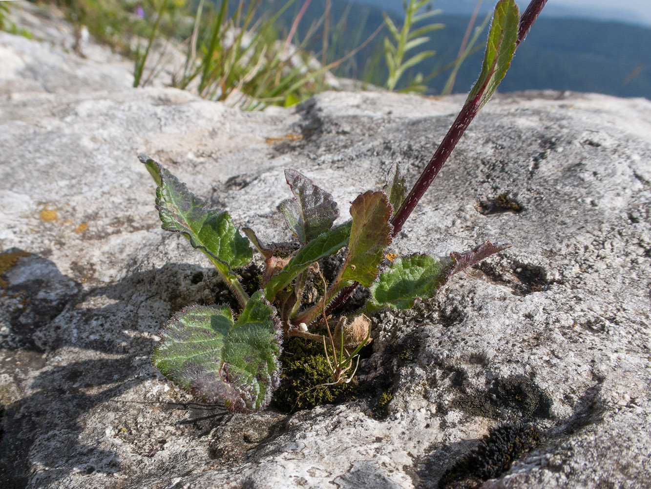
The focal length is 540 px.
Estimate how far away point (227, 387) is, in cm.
12.6
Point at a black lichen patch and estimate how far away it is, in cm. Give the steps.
Location: (507, 400)
Opposite edges: (452, 403), (550, 399)
Span in the image = sqrt((550 - 452)^2 + (403 - 399)^2) = 98 px
True span: about 2.4 cm
Depth = focal length * true span / span in the image = 540 * 2.4 / 98 = 13.2 cm
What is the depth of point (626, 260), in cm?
16.5
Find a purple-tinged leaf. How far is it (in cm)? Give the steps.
Location: (223, 353)
Opposite edges: (156, 347), (278, 361)
Span in the image = sqrt((278 - 156)^2 + (361 - 347)^2) = 123 px
True span: about 3.0 cm
Depth = focal length * true span / span in the image = 540 * 3.0 / 123 = 13.2 cm
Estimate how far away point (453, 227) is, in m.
0.185
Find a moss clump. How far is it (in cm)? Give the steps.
Location: (307, 377)
Opposite edges: (283, 345), (328, 402)
Span in the image = sqrt((328 - 283)^2 + (402 - 345)^2) = 73 px
True span: about 2.1 cm
Depth = focal length * true span / span in the image = 540 * 2.1 / 73 = 15.5 cm
